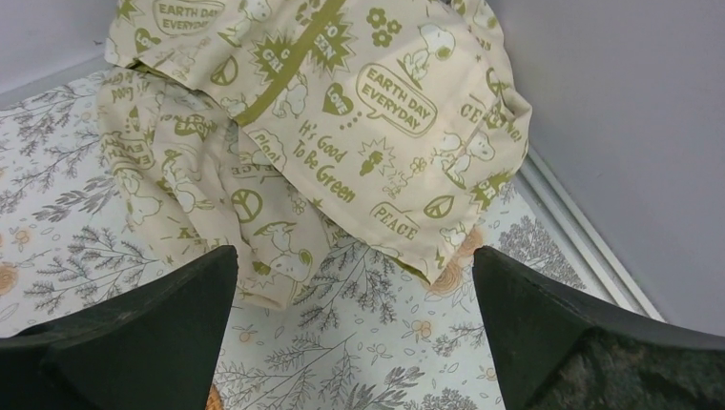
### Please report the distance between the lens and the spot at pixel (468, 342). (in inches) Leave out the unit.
13.9

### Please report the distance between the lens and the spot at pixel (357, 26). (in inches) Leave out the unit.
13.7

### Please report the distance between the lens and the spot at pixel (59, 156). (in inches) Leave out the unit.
15.8

